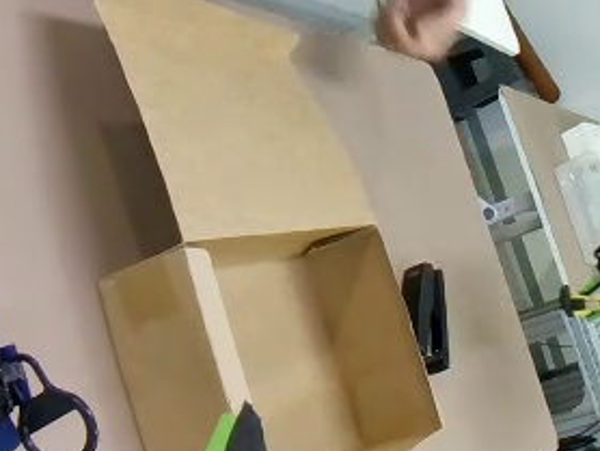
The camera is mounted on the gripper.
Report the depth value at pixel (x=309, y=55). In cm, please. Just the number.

84.2

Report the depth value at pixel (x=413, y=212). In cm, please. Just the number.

91.7

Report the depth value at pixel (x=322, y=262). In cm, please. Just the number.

69.8

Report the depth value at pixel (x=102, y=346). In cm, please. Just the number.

50.0

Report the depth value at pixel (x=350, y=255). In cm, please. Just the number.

67.9

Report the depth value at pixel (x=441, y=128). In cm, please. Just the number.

106.4

